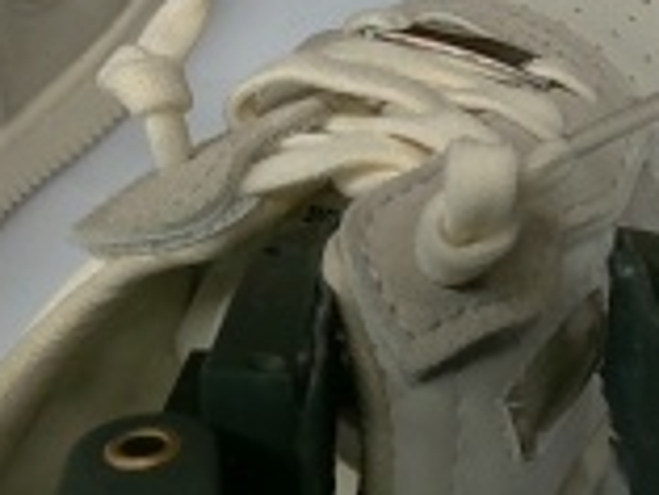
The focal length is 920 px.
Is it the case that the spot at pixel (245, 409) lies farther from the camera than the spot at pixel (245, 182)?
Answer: no
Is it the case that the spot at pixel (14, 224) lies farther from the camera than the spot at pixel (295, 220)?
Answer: yes
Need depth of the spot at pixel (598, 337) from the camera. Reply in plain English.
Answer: Its depth is about 0.095 metres.
